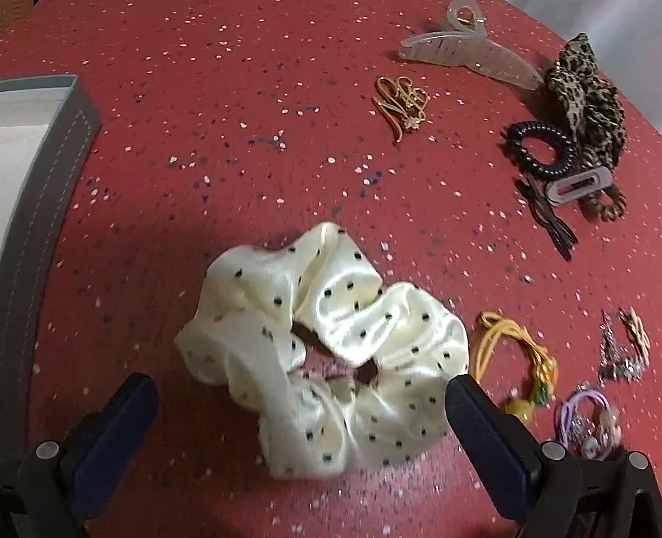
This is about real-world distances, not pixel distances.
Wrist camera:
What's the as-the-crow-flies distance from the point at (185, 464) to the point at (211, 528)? Roughly 1 inch.
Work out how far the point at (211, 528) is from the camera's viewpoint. 4 inches.
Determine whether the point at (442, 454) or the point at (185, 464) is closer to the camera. The point at (185, 464), it seems.
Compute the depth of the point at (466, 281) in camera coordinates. 6 inches or so.
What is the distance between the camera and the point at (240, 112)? Approximately 6 inches.
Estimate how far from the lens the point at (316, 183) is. It's about 6 inches away.
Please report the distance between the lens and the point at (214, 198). Close to 5 inches.
